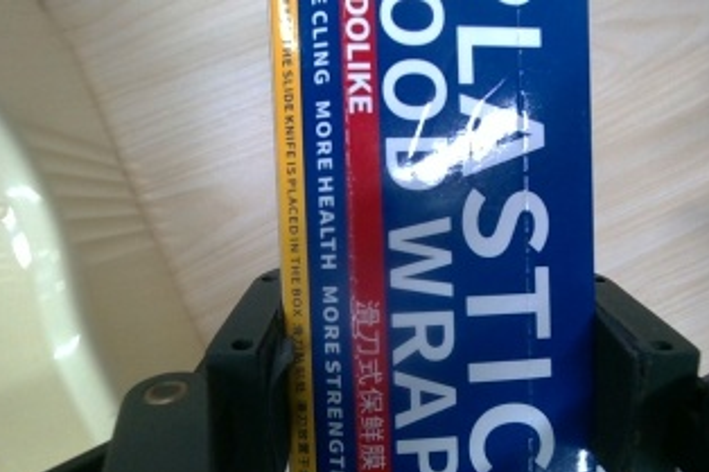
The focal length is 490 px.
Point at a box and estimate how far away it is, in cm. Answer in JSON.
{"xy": [430, 89], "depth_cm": 8.2}
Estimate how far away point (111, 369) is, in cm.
15.4
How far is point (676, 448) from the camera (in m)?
0.07
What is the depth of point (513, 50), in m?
0.08
